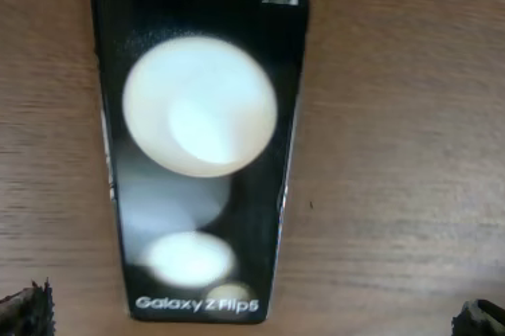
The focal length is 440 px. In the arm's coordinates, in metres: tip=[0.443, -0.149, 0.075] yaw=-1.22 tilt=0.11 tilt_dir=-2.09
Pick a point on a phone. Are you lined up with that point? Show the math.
Phone: pixel (200, 34)
Spot straight below the gripper: (244, 139)
Error right in the picture ≈ -0.014 m
Error up in the picture ≈ 0.039 m
Picture right, in the arm's axes = (cos(yaw), sin(yaw)) = (cos(-1.22), sin(-1.22)) = (0.344, -0.939)
Picture up, in the arm's axes = (-sin(yaw), cos(yaw)) = (0.939, 0.344)
Move = error right · picture right + error up · picture up = -0.014 · (0.344, -0.939) + 0.039 · (0.939, 0.344) = (0.032, 0.027) m
Goal = tip + move = (0.443, -0.149) + (0.032, 0.027) = (0.475, -0.122) m
Distance to move = √(0.032² + 0.027²) = 0.042 m
Lined up (within 0.02 m)? 0.042 ≥ 0.02, so no
